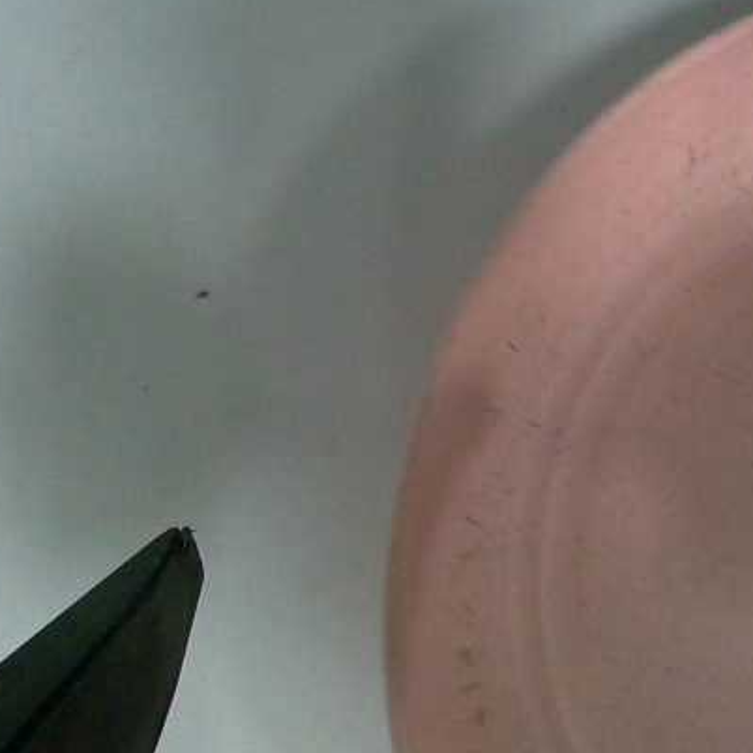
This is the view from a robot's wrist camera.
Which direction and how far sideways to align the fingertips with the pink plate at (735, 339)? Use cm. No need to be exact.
right 5
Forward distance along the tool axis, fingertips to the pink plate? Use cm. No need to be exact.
5
